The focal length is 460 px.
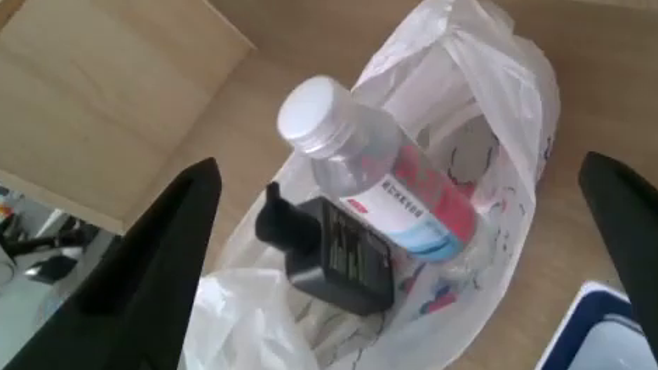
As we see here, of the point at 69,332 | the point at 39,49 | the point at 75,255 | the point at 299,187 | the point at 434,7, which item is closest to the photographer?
the point at 69,332

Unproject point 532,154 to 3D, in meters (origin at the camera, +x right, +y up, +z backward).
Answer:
(0.140, 0.021, -0.307)

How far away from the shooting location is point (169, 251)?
3.61 inches

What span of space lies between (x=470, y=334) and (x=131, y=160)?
0.537m

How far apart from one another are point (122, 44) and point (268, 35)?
195mm

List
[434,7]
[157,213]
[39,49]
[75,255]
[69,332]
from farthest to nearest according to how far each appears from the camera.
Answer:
[75,255]
[39,49]
[434,7]
[157,213]
[69,332]

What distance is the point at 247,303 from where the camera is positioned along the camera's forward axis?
370mm

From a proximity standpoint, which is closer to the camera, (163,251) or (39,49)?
(163,251)

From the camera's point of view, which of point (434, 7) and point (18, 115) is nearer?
point (434, 7)

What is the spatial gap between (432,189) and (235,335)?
0.191 m

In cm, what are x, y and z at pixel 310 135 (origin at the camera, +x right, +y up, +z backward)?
(-0.9, 2.5, -23.4)

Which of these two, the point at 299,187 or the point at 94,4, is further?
the point at 94,4

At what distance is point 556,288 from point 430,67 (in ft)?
0.612

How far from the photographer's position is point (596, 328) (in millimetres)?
244

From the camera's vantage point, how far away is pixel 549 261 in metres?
0.312

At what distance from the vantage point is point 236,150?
589 mm

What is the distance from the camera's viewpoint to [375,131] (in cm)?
25.7

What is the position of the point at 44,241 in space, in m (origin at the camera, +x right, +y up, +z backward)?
(-1.041, -0.209, -1.743)

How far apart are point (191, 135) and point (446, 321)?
19.21 inches

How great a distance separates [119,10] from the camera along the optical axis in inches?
22.99

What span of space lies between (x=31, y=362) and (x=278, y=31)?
0.653m

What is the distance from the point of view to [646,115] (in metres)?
0.326

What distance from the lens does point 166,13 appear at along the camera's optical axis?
61.4 centimetres
